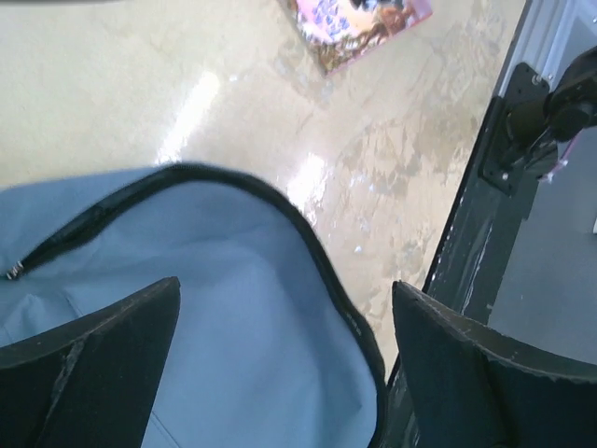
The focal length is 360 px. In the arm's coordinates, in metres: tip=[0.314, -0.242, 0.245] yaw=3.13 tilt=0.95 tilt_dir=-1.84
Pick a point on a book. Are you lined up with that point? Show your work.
Book: pixel (340, 30)
Going straight down, the gripper lands at: (220, 266)
Gap right in the picture ≈ 0.143 m
Gap up in the picture ≈ 0.280 m
Picture right, in the arm's axes = (cos(yaw), sin(yaw)) = (cos(3.13), sin(3.13)) = (-1.000, 0.012)
Picture up, in the arm's axes = (-sin(yaw), cos(yaw)) = (-0.012, -1.000)
Move = gap right · picture right + gap up · picture up = 0.143 · (-1.000, 0.012) + 0.280 · (-0.012, -1.000) = (-0.146, -0.278) m
Goal = tip + move = (0.314, -0.242) + (-0.146, -0.278) = (0.168, -0.520) m
Distance to move = √((-0.146)² + (-0.278)²) = 0.314 m
Lined up (within 0.02 m)? 0.314 ≥ 0.02, so no
